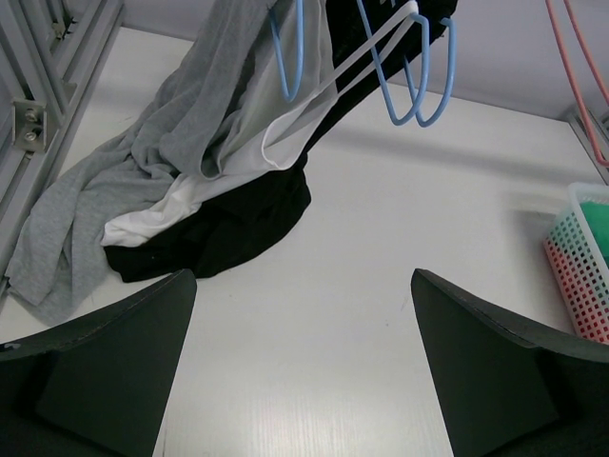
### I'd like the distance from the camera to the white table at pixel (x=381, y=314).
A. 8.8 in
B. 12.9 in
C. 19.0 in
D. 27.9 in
C. 19.0 in

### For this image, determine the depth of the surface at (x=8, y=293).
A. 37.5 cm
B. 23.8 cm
A. 37.5 cm

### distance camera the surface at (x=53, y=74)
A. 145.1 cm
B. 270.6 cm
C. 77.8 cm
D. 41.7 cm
D. 41.7 cm

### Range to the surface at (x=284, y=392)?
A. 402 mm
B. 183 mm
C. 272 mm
A. 402 mm

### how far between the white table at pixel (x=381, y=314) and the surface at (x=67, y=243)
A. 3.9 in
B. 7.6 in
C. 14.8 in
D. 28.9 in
C. 14.8 in

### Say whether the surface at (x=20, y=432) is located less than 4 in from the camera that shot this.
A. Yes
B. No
A. Yes

